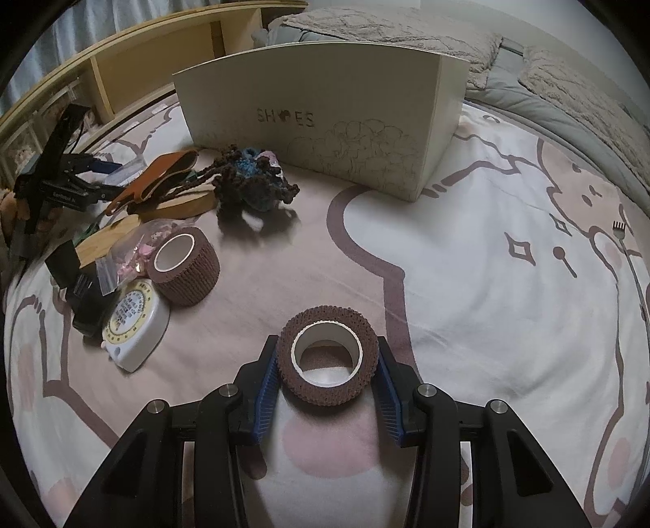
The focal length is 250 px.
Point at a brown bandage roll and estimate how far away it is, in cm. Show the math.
Pixel: (346, 327)
Edge pixels: (277, 355), (378, 355)
Span in pixels = 378 − 277 = 101 px
Physical span ≈ 4.1 cm
Distance from the camera = focal length × physical span / span in pixels = 250 × 4.1 / 101 = 10.1 cm
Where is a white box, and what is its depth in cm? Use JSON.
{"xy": [362, 112], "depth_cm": 14.5}
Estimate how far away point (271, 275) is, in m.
0.141
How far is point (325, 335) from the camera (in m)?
0.114
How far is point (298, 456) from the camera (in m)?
0.086
